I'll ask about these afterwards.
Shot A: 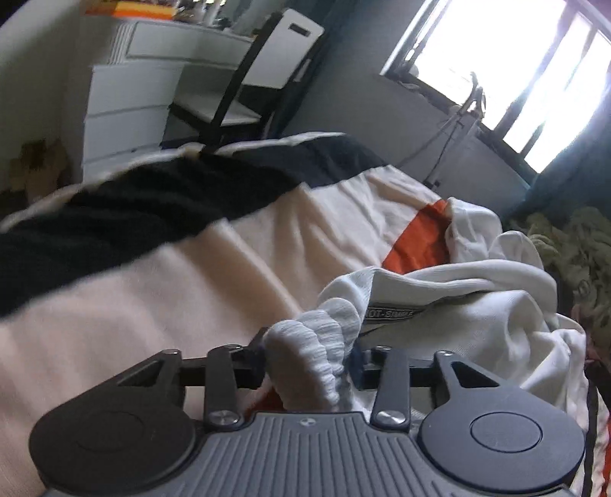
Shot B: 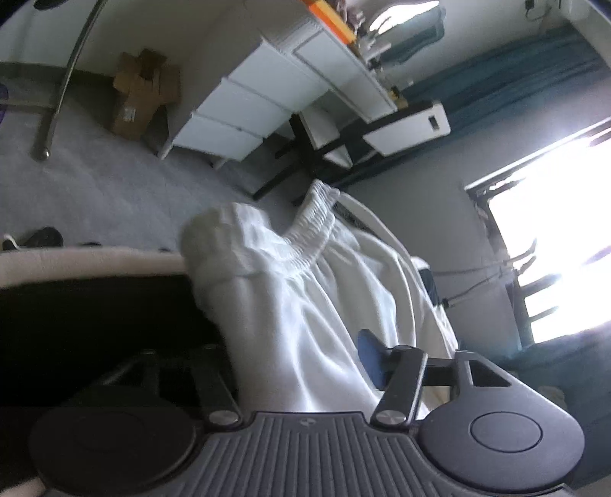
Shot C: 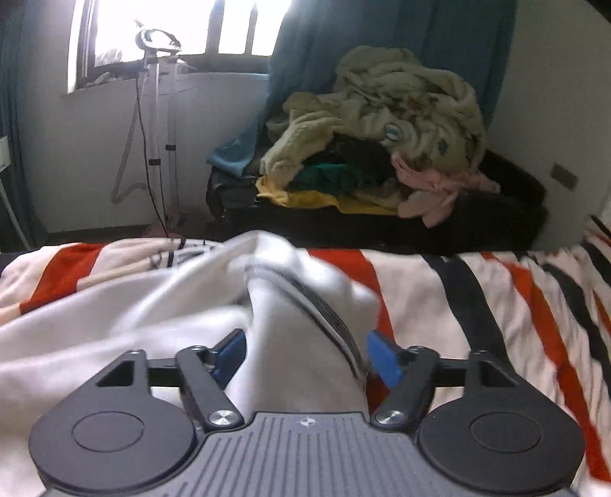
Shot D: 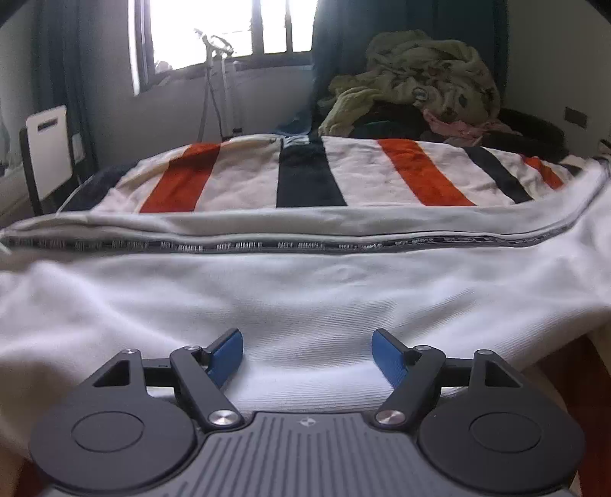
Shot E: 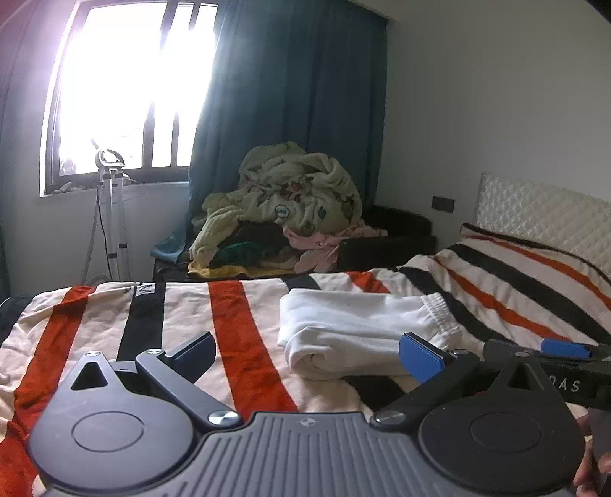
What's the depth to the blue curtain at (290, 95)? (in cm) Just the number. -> 171.5
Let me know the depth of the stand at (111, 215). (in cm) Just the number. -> 131.8
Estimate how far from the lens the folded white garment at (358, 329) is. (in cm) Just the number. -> 48.4
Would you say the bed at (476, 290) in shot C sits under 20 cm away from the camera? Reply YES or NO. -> NO
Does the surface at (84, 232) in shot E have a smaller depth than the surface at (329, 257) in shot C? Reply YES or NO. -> NO
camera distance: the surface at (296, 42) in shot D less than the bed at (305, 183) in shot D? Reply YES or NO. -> NO
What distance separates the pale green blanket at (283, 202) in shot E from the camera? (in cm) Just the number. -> 156.3
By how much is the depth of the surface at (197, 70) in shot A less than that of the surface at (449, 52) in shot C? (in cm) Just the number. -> 27.3
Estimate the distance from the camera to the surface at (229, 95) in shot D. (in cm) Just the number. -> 135.7
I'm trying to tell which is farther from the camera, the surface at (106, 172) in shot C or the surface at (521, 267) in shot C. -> surface at (106, 172) in shot C
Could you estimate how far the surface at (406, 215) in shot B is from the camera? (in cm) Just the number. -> 175.0
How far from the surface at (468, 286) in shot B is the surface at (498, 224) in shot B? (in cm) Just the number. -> 48.7
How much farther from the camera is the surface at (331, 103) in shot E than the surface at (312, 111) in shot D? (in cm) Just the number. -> 44.1
